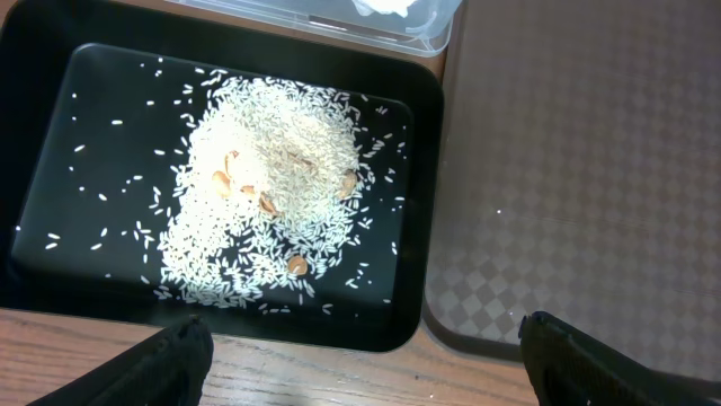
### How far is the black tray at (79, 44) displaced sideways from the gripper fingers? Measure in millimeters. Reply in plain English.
196 millimetres to the left, more or less.

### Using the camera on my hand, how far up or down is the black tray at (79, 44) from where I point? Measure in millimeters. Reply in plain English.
61 millimetres up in the tool frame.

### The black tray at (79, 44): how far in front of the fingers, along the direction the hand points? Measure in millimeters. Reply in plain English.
Around 202 millimetres forward.

